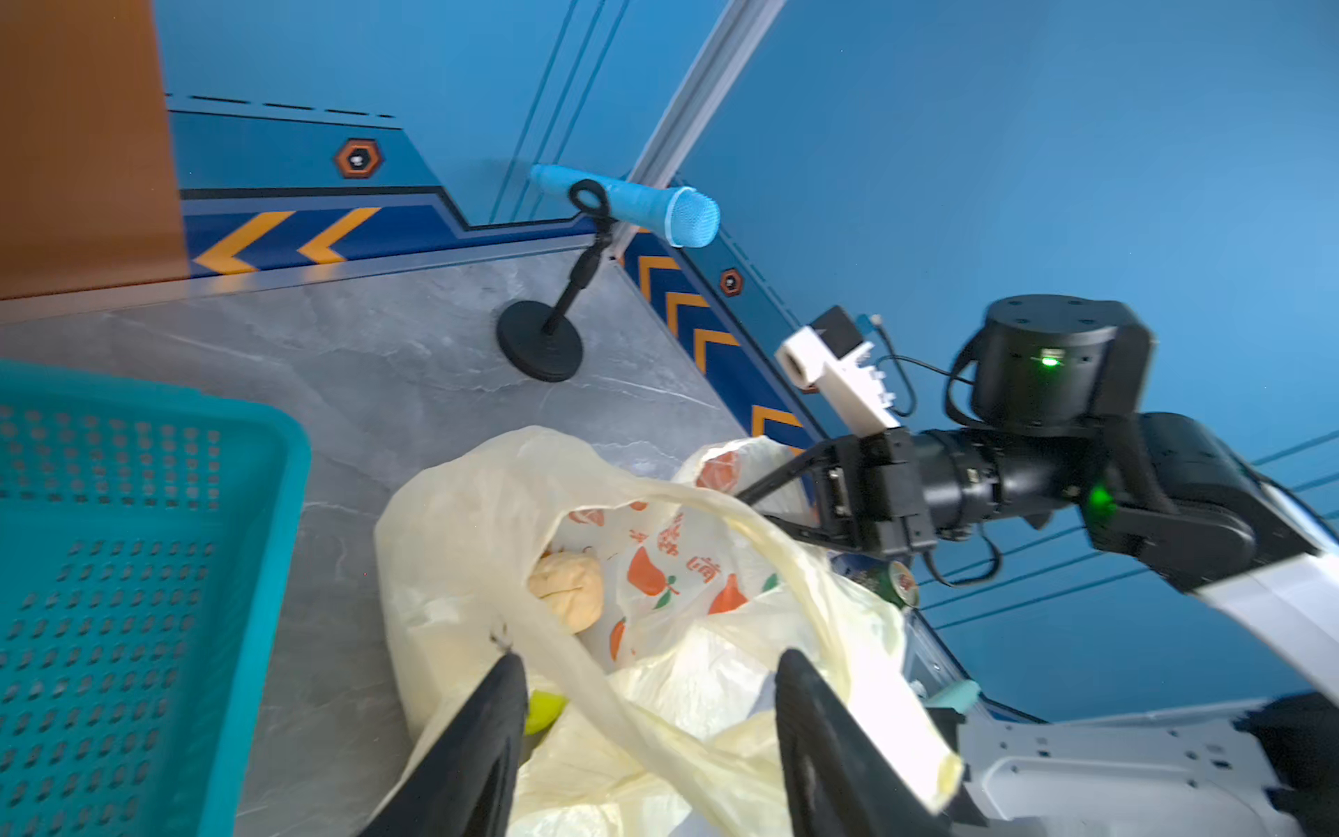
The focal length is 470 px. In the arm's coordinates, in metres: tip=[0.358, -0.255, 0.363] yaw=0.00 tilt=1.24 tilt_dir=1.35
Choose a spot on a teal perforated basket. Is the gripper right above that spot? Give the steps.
Teal perforated basket: at (145, 543)
Going straight down, the gripper lands at: (376, 789)
Error right in the image ≈ -0.187 m
Error up in the image ≈ 0.118 m
Image right, in the arm's axes = (cos(yaw), sin(yaw)) = (cos(0.00), sin(0.00)) = (1.000, 0.000)
Image up, in the arm's axes = (-sin(yaw), cos(yaw)) = (0.000, 1.000)
Move = error right × image right + error up × image up = -0.187 × (1.000, 0.000) + 0.118 × (0.000, 1.000) = (-0.187, 0.118) m
Target = tip + move = (0.358, -0.255) + (-0.187, 0.118) = (0.171, -0.137) m
Length of the move = √((-0.187)² + 0.118²) = 0.221 m
Lined up (within 0.02 m)? 0.221 ≥ 0.02, so no
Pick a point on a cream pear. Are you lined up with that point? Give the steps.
Cream pear: at (567, 590)
Going straight down, the gripper lands at: (376, 789)
Error right in the image ≈ 0.090 m
Error up in the image ≈ 0.122 m
Image right, in the arm's axes = (cos(yaw), sin(yaw)) = (cos(0.00), sin(0.00)) = (1.000, 0.000)
Image up, in the arm's axes = (-sin(yaw), cos(yaw)) = (0.000, 1.000)
Move = error right × image right + error up × image up = 0.090 × (1.000, 0.000) + 0.122 × (0.000, 1.000) = (0.090, 0.122) m
Target = tip + move = (0.358, -0.255) + (0.090, 0.122) = (0.448, -0.133) m
Length of the move = √(0.090² + 0.122²) = 0.152 m
Lined up (within 0.02 m)? 0.152 ≥ 0.02, so no
